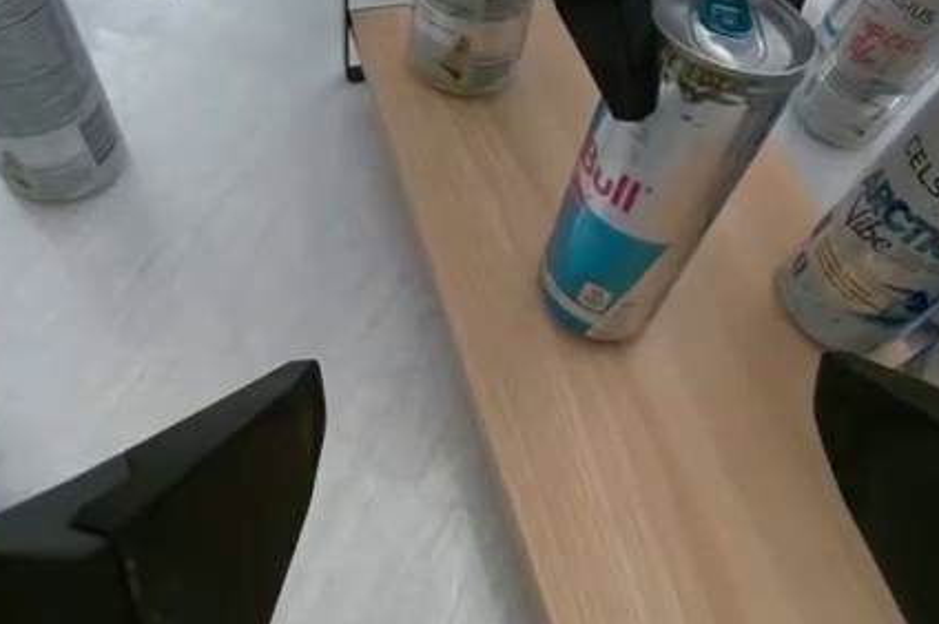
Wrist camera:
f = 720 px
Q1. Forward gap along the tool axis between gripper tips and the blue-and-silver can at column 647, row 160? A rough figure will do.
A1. 11 cm.

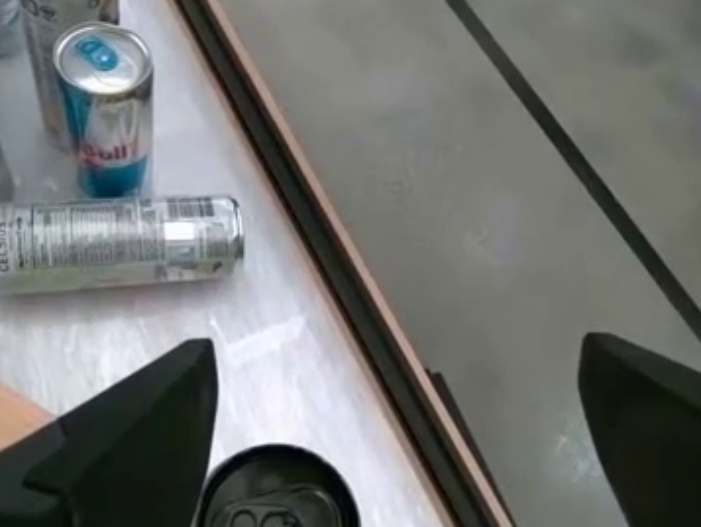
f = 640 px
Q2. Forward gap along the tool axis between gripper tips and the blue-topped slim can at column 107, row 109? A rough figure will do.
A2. 26 cm.

